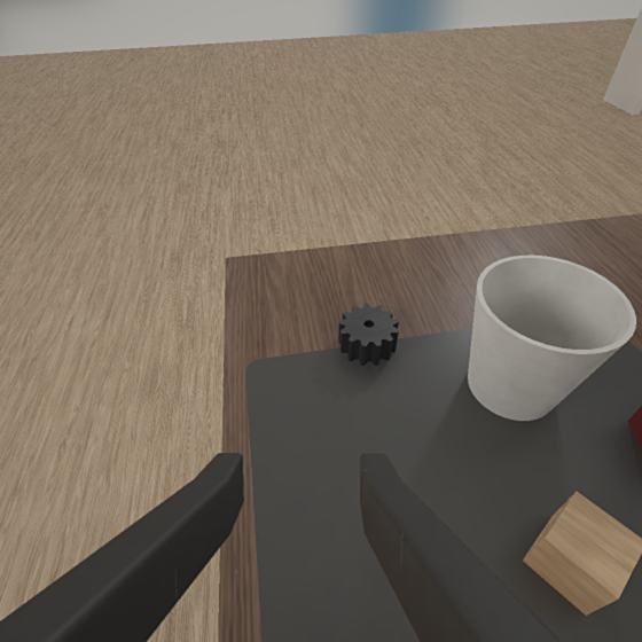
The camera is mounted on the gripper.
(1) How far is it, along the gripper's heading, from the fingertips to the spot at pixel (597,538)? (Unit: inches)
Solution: About 2.8 inches along the axis.
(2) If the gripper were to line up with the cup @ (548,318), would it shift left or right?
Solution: Right, as far as I can tell.
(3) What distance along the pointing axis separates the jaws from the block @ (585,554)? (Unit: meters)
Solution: About 0.066 meters.
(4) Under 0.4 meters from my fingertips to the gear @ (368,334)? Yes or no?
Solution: Yes.
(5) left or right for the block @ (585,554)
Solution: Right, no doubt.
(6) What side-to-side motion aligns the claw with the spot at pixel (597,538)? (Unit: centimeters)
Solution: Best guess: 14.1 centimeters to the right.
